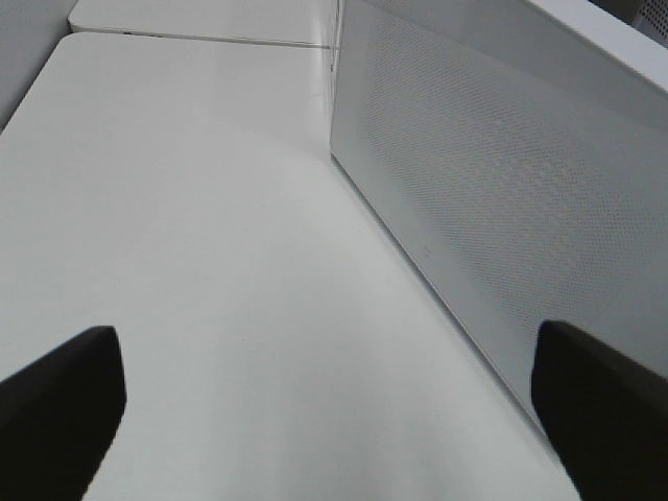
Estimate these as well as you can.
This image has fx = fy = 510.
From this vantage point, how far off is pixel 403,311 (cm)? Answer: It's 41.2 cm away.
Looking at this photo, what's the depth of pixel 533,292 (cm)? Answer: About 31.9 cm.
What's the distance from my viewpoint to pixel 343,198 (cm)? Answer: Its depth is about 49.3 cm.
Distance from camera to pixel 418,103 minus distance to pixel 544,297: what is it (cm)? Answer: By about 5.8 cm.
